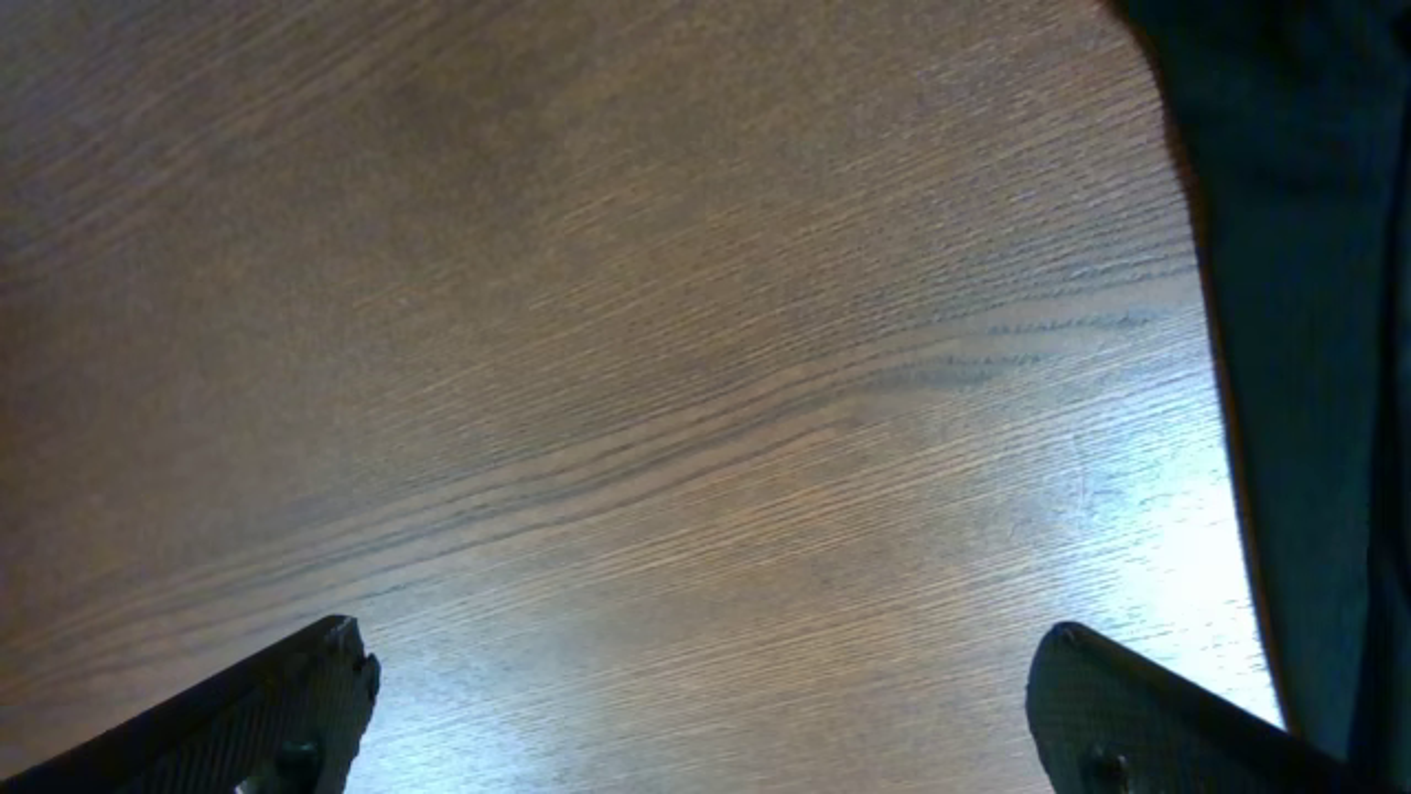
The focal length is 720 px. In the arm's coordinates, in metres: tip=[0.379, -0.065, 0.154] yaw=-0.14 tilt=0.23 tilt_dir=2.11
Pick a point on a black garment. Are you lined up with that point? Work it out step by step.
Black garment: at (1286, 69)
Going straight down, the gripper lands at: (769, 380)
Offset right in the image ≈ 0.141 m
Offset up in the image ≈ 0.097 m
Image right, in the arm's axes = (cos(yaw), sin(yaw)) = (cos(-0.14), sin(-0.14)) = (0.990, -0.140)
Image up, in the arm's axes = (-sin(yaw), cos(yaw)) = (0.140, 0.990)
Move = offset right × image right + offset up × image up = 0.141 × (0.990, -0.140) + 0.097 × (0.140, 0.990) = (0.153, 0.076) m
Target = tip + move = (0.379, -0.065) + (0.153, 0.076) = (0.532, 0.011) m
Distance to move = √(0.153² + 0.076²) = 0.171 m
Lined up (within 0.02 m)? 0.171 ≥ 0.02, so no
